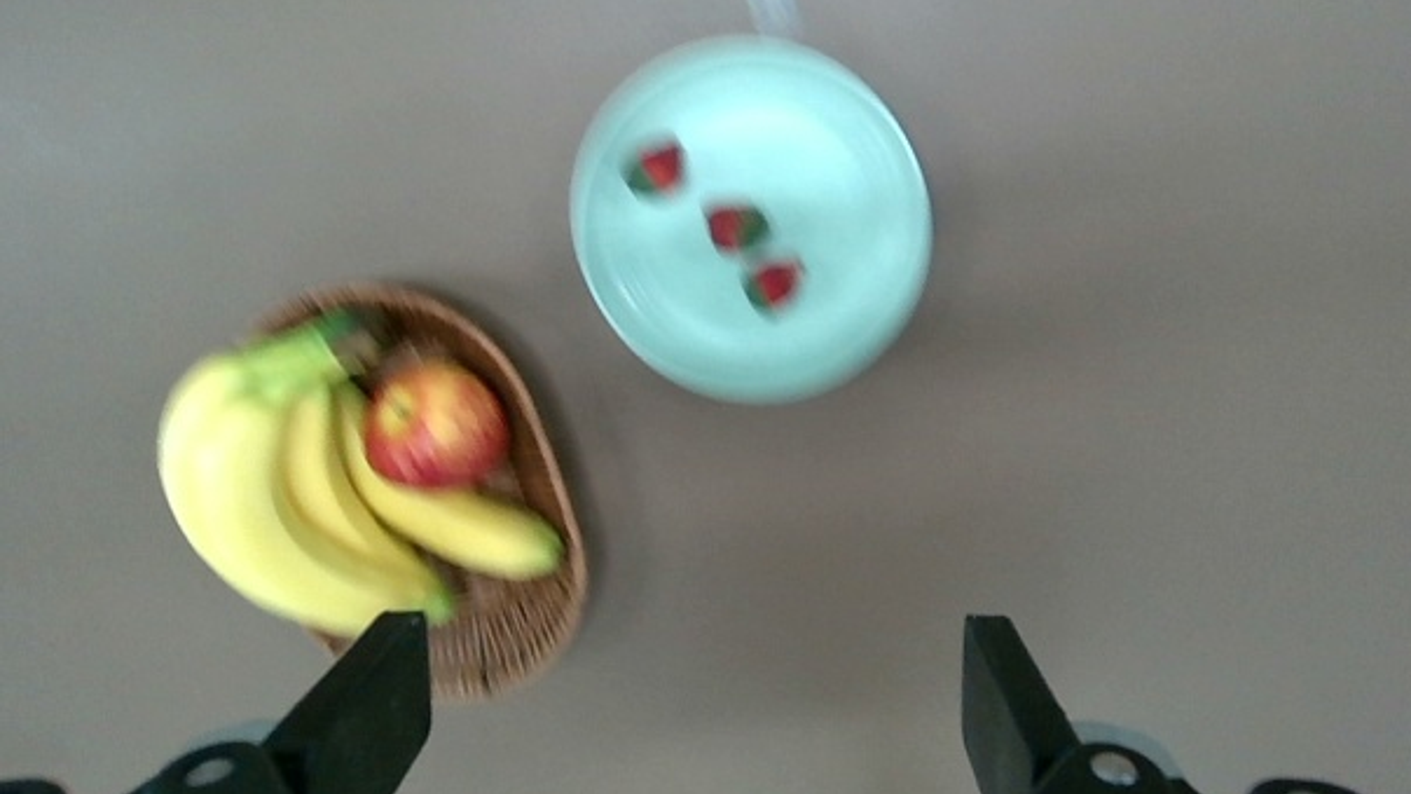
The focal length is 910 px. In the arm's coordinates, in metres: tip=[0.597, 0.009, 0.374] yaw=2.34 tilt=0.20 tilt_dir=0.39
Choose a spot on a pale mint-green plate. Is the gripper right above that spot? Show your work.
Pale mint-green plate: at (778, 127)
Spot straight below the gripper: (785, 223)
Offset right in the image ≈ -0.004 m
Offset up in the image ≈ 0.054 m
Image right, in the arm's axes = (cos(yaw), sin(yaw)) = (cos(2.34), sin(2.34)) = (-0.696, 0.718)
Image up, in the arm's axes = (-sin(yaw), cos(yaw)) = (-0.718, -0.696)
Move = offset right × image right + offset up × image up = -0.004 × (-0.696, 0.718) + 0.054 × (-0.718, -0.696) = (-0.036, -0.040) m
Goal = tip + move = (0.597, 0.009) + (-0.036, -0.040) = (0.561, -0.031) m
Length of the move = √((-0.036)² + (-0.040)²) = 0.054 m
Lined up (within 0.02 m)? 0.054 ≥ 0.02, so no
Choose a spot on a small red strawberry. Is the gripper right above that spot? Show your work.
Small red strawberry: at (735, 228)
Spot straight below the gripper: (785, 223)
Offset right in the image ≈ -0.027 m
Offset up in the image ≈ 0.001 m
Image right, in the arm's axes = (cos(yaw), sin(yaw)) = (cos(2.34), sin(2.34)) = (-0.696, 0.718)
Image up, in the arm's axes = (-sin(yaw), cos(yaw)) = (-0.718, -0.696)
Move = offset right × image right + offset up × image up = -0.027 × (-0.696, 0.718) + 0.001 × (-0.718, -0.696) = (0.018, -0.020) m
Goal = tip + move = (0.597, 0.009) + (0.018, -0.020) = (0.615, -0.011) m
Length of the move = √(0.018² + (-0.020)²) = 0.027 m
Lined up (within 0.02 m)? 0.027 ≥ 0.02, so no
